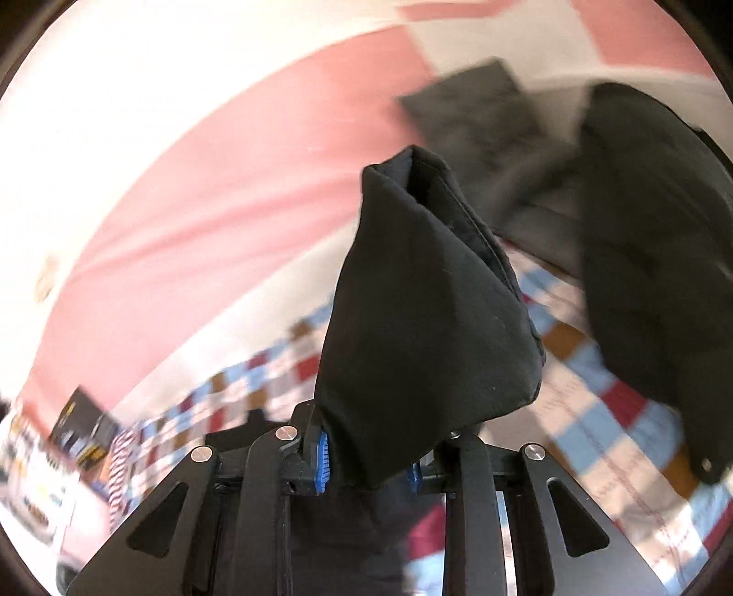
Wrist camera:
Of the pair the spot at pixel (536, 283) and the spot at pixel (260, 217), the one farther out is the spot at pixel (260, 217).
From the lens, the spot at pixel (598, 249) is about 11.7 inches away.
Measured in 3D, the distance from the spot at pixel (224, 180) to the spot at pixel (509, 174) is 27.9 inches.
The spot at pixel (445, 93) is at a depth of 21.1 inches.
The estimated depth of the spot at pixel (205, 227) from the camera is 24.6 inches.
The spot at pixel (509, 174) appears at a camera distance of 22.9 inches.
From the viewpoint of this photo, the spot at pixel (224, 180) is 23.1 inches away.
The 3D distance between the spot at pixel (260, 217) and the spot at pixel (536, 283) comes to 25.6 inches.
